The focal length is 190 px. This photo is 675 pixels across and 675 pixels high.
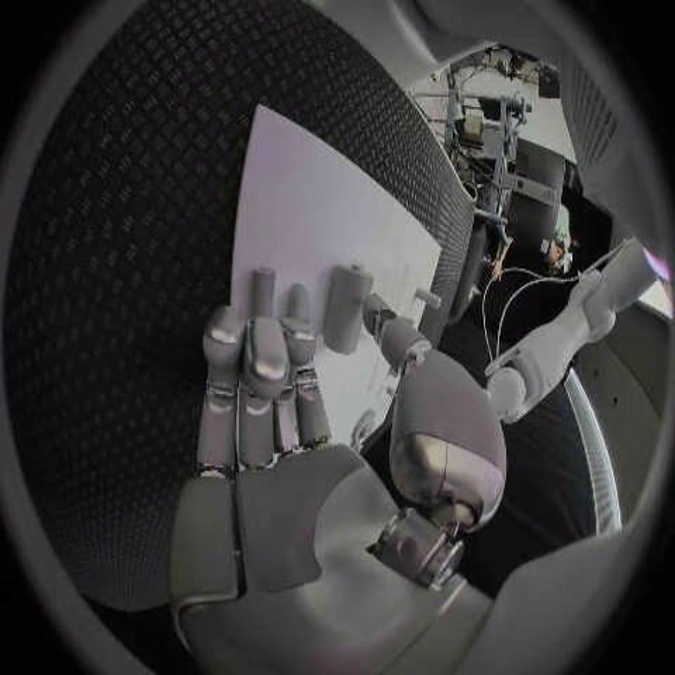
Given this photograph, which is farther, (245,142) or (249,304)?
(249,304)

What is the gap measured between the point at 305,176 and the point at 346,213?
50 millimetres

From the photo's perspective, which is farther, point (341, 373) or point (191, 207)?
point (341, 373)

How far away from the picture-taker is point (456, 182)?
314 mm

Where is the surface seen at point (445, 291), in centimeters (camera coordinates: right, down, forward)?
(35.0, -11.2, 52.3)

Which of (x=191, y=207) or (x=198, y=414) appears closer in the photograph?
(x=191, y=207)

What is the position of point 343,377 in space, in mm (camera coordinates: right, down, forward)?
(15, 43, 245)

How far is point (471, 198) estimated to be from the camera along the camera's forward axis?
427 mm

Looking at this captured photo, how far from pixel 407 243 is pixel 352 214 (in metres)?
0.124

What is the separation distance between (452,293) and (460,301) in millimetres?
872

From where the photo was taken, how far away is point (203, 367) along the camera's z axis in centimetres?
11.8

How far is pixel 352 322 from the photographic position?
173mm

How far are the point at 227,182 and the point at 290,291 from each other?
79mm

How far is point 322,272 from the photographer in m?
0.162

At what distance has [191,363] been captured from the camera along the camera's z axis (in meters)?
0.111

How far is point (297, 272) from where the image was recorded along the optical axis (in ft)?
0.473

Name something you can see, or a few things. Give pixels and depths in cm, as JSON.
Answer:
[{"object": "short cylinder", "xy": [348, 311], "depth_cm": 16.9}]

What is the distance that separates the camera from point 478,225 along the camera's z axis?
1.016 meters
